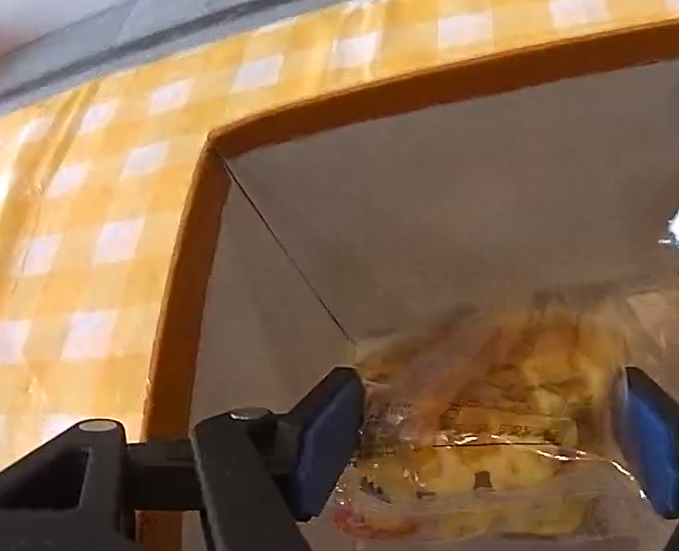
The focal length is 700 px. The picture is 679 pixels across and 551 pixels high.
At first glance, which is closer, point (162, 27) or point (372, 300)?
point (372, 300)

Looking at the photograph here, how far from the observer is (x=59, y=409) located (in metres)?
0.32

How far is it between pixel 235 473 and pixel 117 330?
10.27 inches

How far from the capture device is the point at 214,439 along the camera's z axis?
0.328 feet

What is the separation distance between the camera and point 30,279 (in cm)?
38.3

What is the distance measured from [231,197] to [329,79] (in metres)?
0.20

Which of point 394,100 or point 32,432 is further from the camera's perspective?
point 32,432

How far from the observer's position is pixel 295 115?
189 millimetres

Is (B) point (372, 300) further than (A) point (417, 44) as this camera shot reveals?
No

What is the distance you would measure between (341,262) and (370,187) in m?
0.04

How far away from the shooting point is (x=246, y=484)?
8.7 cm

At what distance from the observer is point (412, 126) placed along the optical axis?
188mm

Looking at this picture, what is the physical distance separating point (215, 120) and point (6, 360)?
0.602 ft

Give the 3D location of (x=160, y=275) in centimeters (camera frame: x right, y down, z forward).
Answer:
(-9.0, 0.1, 34.3)

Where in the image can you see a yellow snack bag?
[478,435]

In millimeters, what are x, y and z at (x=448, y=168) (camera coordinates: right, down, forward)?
(31, -31, 199)

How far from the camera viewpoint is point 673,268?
0.23m

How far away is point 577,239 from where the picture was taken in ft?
0.72
